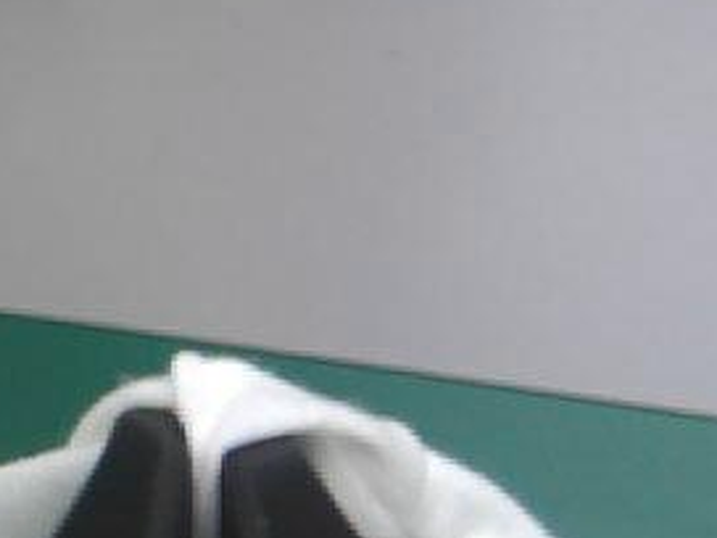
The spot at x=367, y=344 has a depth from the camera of 1.58 meters.
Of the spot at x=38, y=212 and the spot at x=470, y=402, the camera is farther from the spot at x=38, y=212.
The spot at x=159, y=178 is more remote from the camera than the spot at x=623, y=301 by 0.25 meters.
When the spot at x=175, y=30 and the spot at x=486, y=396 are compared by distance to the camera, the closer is the spot at x=486, y=396.
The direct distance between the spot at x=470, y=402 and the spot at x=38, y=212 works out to 1.31 meters.
